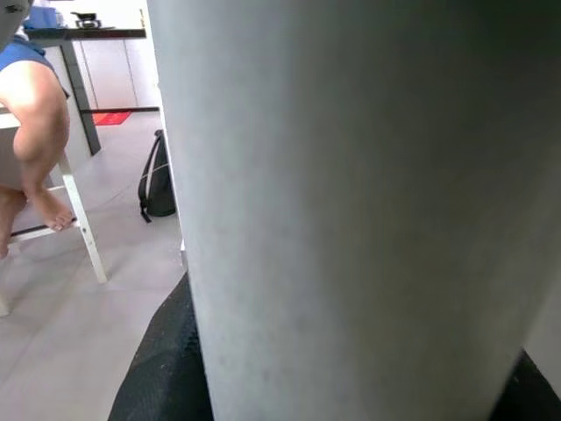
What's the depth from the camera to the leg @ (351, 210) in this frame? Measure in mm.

48 mm

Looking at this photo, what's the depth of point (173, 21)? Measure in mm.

45 mm

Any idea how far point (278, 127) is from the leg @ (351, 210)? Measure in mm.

15 mm

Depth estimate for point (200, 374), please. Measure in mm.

62 mm

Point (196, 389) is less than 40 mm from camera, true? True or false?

false

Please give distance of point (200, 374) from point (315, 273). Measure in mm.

29 mm

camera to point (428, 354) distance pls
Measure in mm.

55 mm

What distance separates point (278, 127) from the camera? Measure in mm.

46 mm

